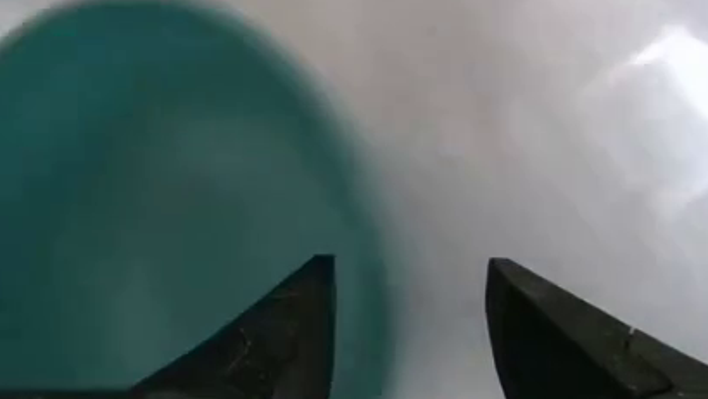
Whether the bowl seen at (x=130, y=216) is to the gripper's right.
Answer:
No.
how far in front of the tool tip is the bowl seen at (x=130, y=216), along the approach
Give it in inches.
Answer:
3.6 in.
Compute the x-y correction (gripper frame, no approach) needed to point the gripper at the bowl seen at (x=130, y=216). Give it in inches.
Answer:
Left: 3.7 in, down: 1.1 in.
